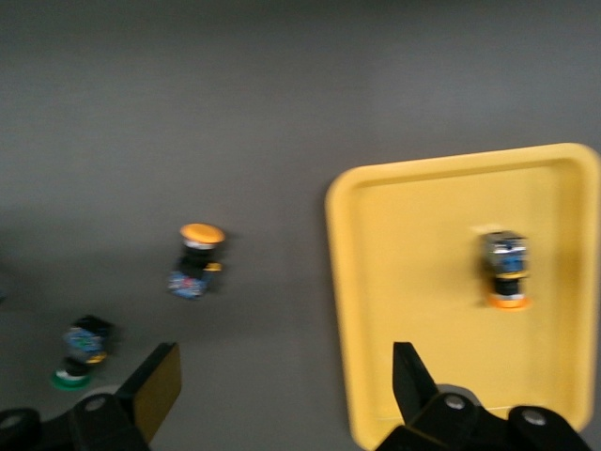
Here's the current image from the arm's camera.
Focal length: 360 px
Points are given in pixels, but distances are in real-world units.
* **d(the spot at pixel (172, 190), the spot at pixel (188, 121)):** 7.5 cm
* **d(the spot at pixel (187, 143), the spot at pixel (337, 202)):** 17.1 cm
* **d(the spot at pixel (346, 151), the spot at pixel (102, 207)):** 27.5 cm
* **the spot at pixel (346, 151) distance to camera:** 37.9 cm
* **the spot at pixel (102, 207) distance to camera:** 40.1 cm
